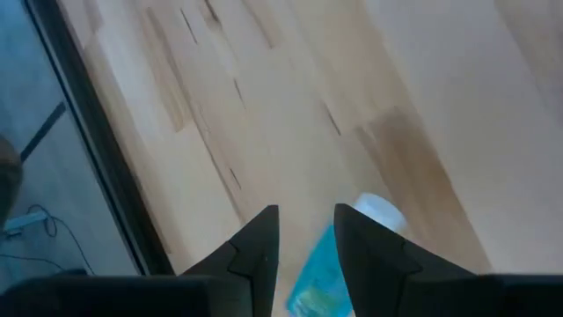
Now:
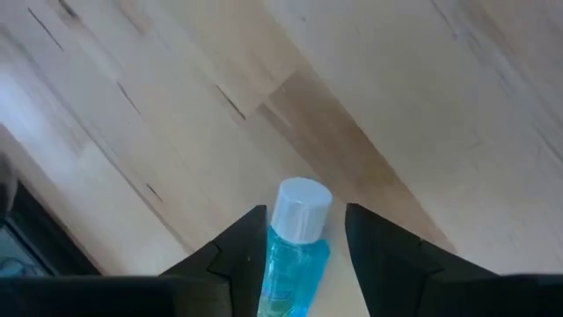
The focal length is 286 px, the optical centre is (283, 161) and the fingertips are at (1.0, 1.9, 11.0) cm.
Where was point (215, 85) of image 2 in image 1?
[322, 103]
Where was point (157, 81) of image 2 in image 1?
[270, 86]
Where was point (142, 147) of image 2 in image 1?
[238, 136]
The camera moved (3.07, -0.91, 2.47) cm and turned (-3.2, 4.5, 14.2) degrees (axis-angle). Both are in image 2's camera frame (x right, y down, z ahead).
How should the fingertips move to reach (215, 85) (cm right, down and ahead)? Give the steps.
Match in image 1: (322, 103)
Lens distortion: small
Corrected for the turn = (322, 103) rotated by (3.2, -4.5, -14.2) degrees = (282, 82)
Shift in x = 282 - 215 = 67 px
Pixels from centre = 282 - 283 = -1 px
Depth = (focal length × move right - pixels from centre × move ahead) / shift = (286 × 3.07 - (-1) × 2.47) / 67 = (878.02 - (-2.47)) / 67 = 880.49 / 67 = 13.1 cm
Right of the camera = (x - centre x) × depth / focal length = (215 - 283) × 13.1 / 286 = -3.1 cm
Down from the camera = (y - centre y) × depth / focal length = (85 - 161) × 13.1 / 286 = -3.5 cm
Offset = (right, down, depth) - fingertips = (-3.1, -3.5, 13.1) - (1.0, 1.9, 11.0) = (-4.1, -5.4, 2.1) cm
Between the fingers? no
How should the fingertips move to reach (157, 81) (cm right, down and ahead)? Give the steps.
Match in image 1: (270, 86)
Lens distortion: small
Corrected for the turn = (270, 86) rotated by (3.2, -4.5, -14.2) degrees = (227, 77)
Shift in x = 227 - 157 = 70 px
Pixels from centre = 227 - 283 = -56 px
Depth = (focal length × move right - pixels from centre × move ahead) / shift = (286 × 3.07 - (-56) × 2.47) / 70 = (878.02 - (-138.32)) / 70 = 1016.34 / 70 = 14.5 cm
Right of the camera = (x - centre x) × depth / focal length = (157 - 283) × 14.5 / 286 = -6.4 cm
Down from the camera = (y - centre y) × depth / focal length = (81 - 161) × 14.5 / 286 = -4.1 cm
Offset = (right, down, depth) - fingertips = (-6.4, -4.1, 14.5) - (1.0, 1.9, 11.0) = (-7.4, -6.0, 3.5) cm
Between the fingers? no
